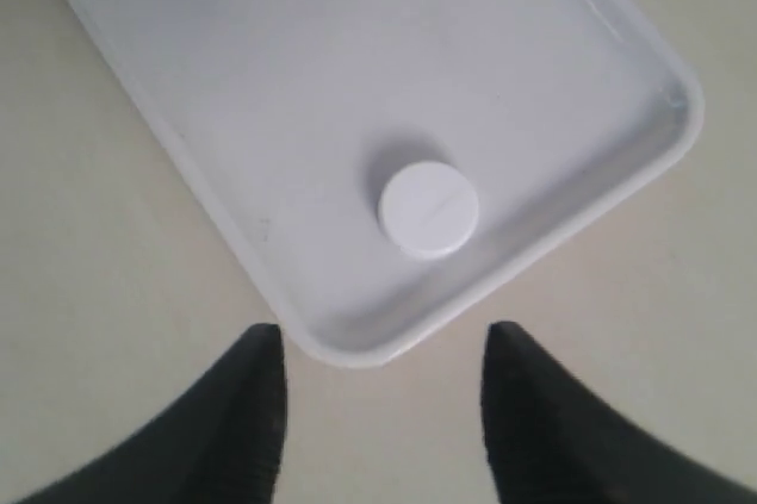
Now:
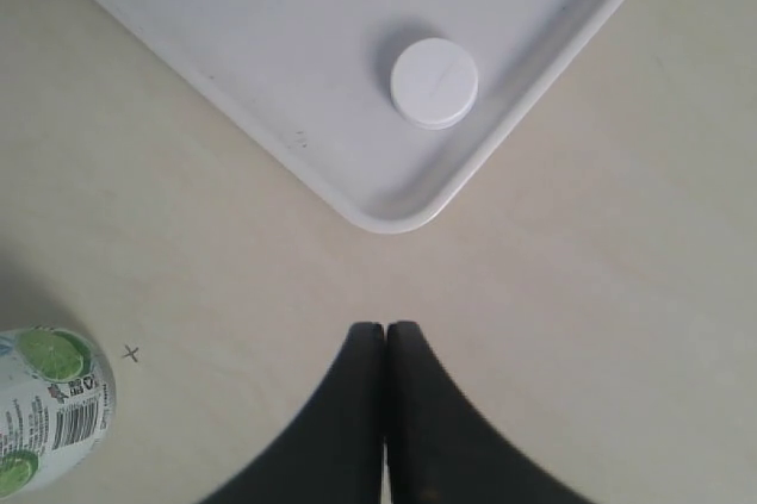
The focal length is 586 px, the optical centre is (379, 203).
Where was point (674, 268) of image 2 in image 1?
hidden
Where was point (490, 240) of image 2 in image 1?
[446, 404]
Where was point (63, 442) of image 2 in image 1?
out of view
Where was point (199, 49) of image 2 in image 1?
[182, 99]
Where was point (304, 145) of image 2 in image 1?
[266, 237]
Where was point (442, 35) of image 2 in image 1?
[450, 162]
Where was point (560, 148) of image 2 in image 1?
[548, 320]
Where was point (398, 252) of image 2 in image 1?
[338, 389]
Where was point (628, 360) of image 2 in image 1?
out of view
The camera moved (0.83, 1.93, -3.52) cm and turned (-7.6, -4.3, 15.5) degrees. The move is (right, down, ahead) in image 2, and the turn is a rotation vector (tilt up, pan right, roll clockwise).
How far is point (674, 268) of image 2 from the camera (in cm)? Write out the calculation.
Same point in image 1: hidden, so can't triangulate
Depth by eye ~ 26.1 cm
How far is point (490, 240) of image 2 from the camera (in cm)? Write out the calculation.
Same point in image 1: (446, 404)
Lens distortion: small
With the camera's turn undone = (446, 404) rotated by (7.6, 4.3, -15.5) degrees = (528, 293)
Shift in y = 293 - 240 = 53 px
Pixels from centre = 293 - 203 = 90 px
Depth = (focal length * move down - pixels from centre * move ahead) / shift = (586 * 1.93 - 90 * (-3.52)) / 53 = (1130.98 - (-316.8)) / 53 = 1447.78 / 53 = 27.3 cm
